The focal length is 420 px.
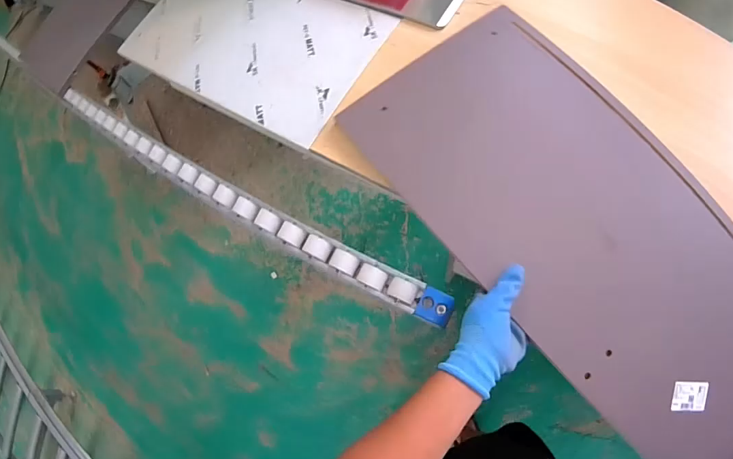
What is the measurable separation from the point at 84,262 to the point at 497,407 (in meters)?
2.025

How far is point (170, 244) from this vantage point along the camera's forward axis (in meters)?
1.649

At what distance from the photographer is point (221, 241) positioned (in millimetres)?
1594

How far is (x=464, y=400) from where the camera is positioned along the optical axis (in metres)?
0.423

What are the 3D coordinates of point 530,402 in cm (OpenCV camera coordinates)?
(54.0, 61.4, 127.9)

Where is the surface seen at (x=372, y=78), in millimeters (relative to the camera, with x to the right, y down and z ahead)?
(5, -230, 610)

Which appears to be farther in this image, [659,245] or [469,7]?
[469,7]

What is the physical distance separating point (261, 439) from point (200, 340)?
43.8 centimetres

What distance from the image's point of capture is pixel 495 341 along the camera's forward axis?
0.430 metres

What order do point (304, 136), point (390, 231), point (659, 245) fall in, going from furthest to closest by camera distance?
1. point (390, 231)
2. point (304, 136)
3. point (659, 245)

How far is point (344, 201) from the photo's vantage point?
1.552m

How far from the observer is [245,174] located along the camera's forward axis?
1.669m

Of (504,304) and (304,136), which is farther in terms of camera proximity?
(304,136)

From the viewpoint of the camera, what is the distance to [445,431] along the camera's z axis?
40.3cm

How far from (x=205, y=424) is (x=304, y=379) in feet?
1.529

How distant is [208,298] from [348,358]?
0.603 meters

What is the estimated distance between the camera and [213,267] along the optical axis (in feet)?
5.226

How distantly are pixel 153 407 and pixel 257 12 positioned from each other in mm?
1548

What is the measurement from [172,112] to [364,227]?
117.7 cm

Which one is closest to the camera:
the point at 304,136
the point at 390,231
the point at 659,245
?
the point at 659,245

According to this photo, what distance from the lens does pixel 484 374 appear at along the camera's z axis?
41.7 cm

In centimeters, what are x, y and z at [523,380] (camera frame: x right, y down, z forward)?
(52.0, 53.6, 130.7)
